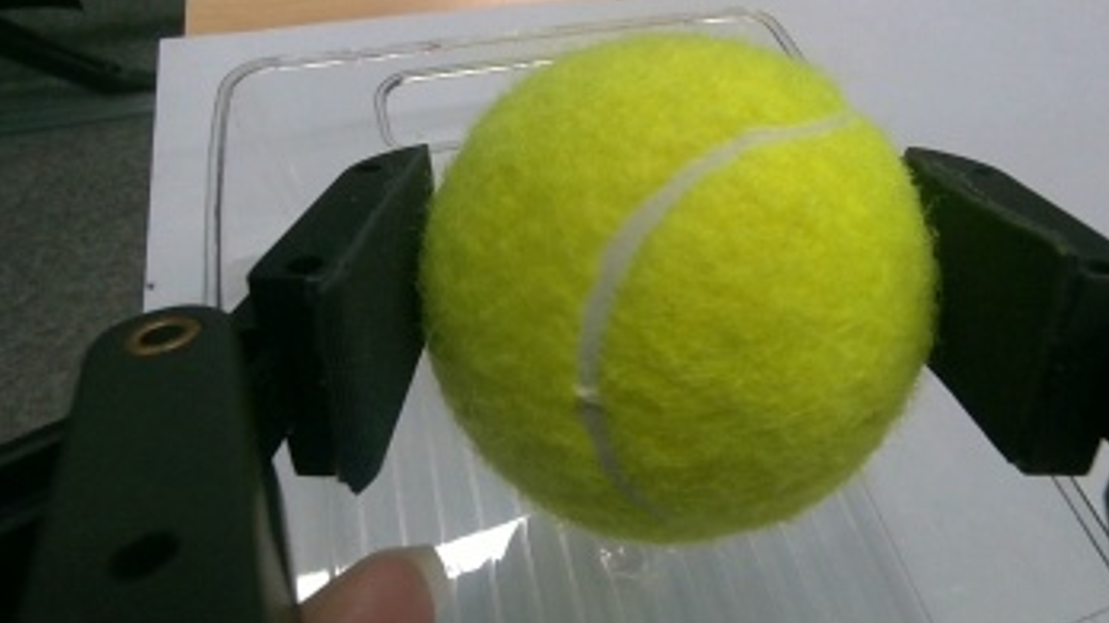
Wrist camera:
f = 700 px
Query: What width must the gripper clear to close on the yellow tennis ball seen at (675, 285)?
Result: In reality, the yellow tennis ball seen at (675, 285) is 0.068 m wide.
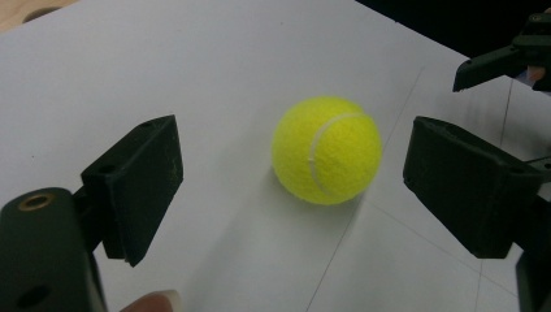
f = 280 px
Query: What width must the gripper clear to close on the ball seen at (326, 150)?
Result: In reality, the ball seen at (326, 150) is 0.062 m wide.
